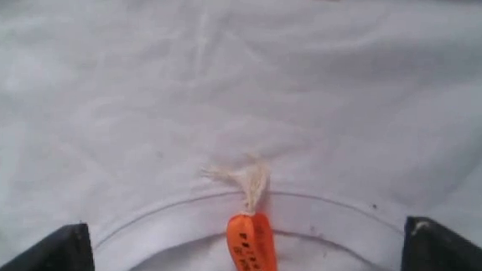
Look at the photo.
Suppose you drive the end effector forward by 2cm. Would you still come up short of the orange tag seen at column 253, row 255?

Yes.

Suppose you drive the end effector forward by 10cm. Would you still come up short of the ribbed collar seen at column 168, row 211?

No.

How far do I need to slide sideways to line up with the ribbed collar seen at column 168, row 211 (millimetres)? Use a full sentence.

Lining my fingers up with the ribbed collar seen at column 168, row 211 takes a sideways move of 34mm to the left.

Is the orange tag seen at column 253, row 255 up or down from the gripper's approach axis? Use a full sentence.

For pointing at the orange tag seen at column 253, row 255, the required vertical shift in the end effector's frame is down.

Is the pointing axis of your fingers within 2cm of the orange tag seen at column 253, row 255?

No.

